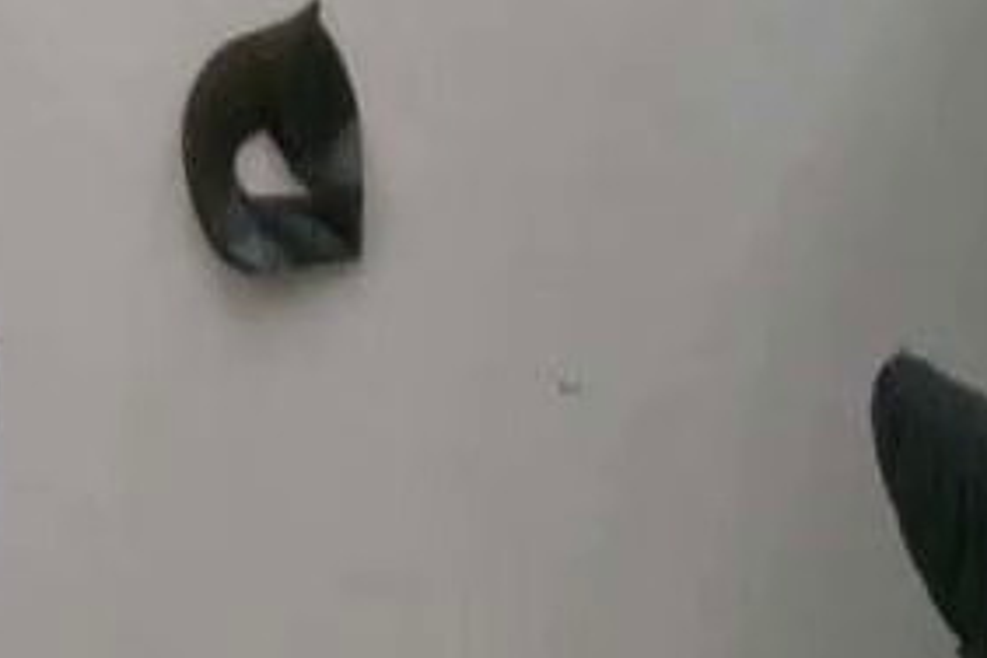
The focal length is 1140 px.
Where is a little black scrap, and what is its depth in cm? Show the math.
Location: (274, 141)
Edges: (182, 160), (357, 125)
Apparent span = √((357 − 182)² + (160 − 125)²) = 178 px
Physical span ≈ 6.1 cm
Distance = focal length × physical span ÷ apparent span = 1140 × 6.1 ÷ 178 = 39.1 cm
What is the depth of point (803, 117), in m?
0.362
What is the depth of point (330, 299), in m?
0.390
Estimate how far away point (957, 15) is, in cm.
35.2
